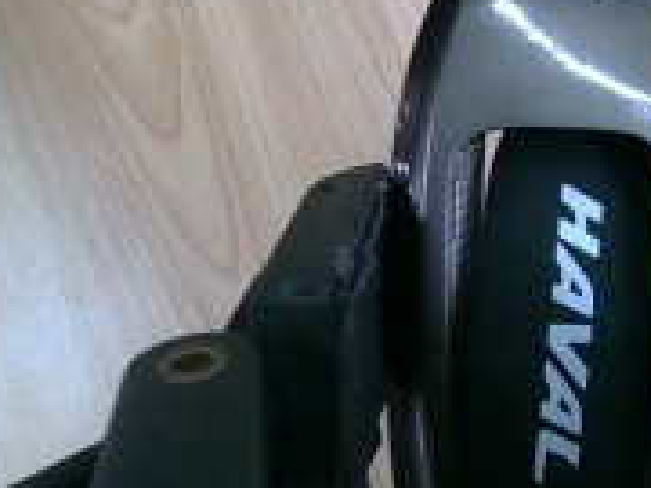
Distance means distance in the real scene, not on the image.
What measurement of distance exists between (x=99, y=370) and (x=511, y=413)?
144 mm

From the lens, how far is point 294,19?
210 millimetres

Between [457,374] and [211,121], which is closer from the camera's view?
[457,374]

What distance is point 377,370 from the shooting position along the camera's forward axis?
87mm

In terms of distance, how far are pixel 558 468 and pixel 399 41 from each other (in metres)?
0.14

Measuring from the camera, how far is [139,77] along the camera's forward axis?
0.714 ft

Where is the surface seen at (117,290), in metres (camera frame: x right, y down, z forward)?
(-0.050, 0.011, 0.211)

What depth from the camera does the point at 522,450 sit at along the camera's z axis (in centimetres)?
8.7

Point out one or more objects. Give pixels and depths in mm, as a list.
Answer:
- glossy dark key fob (558, 290): 84 mm

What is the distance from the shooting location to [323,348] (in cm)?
7.2

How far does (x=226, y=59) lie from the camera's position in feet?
0.70

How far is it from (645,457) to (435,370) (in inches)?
0.99

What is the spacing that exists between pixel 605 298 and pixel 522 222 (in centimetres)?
1.2

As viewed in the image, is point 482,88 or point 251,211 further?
point 251,211

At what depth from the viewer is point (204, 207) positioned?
20.9 centimetres

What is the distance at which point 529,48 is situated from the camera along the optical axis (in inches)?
3.35

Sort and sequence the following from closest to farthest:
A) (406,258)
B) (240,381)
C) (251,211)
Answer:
(240,381)
(406,258)
(251,211)

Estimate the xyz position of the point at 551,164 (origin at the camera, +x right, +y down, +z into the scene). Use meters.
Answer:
(0.025, -0.009, 0.084)
